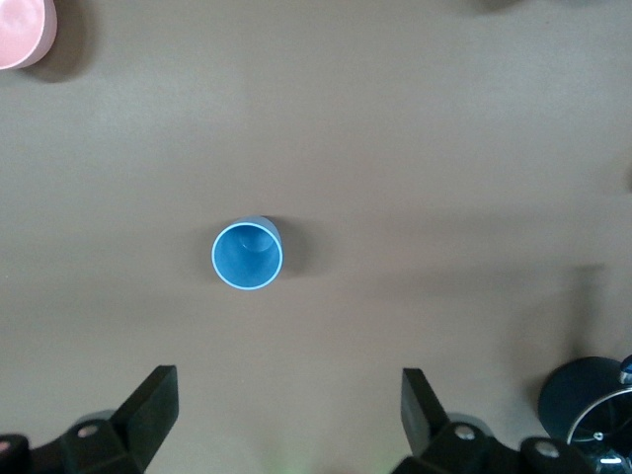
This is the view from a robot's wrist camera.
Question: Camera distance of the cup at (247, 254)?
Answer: ~526 mm.

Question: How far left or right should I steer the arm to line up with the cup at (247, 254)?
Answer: Left by 83 mm.

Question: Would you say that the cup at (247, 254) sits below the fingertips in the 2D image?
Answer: No.

